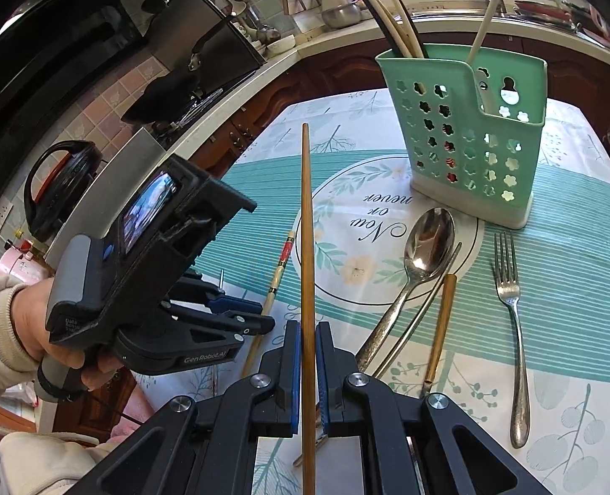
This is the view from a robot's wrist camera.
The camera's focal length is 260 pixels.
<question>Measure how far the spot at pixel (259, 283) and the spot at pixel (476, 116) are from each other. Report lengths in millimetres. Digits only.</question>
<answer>254</answer>
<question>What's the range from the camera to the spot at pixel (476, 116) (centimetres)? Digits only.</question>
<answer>13.0</answer>
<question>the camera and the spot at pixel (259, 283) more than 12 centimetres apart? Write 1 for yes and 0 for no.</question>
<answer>1</answer>
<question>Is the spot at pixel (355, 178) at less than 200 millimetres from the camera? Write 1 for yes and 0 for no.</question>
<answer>0</answer>
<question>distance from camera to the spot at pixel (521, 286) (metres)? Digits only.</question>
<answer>0.148</answer>
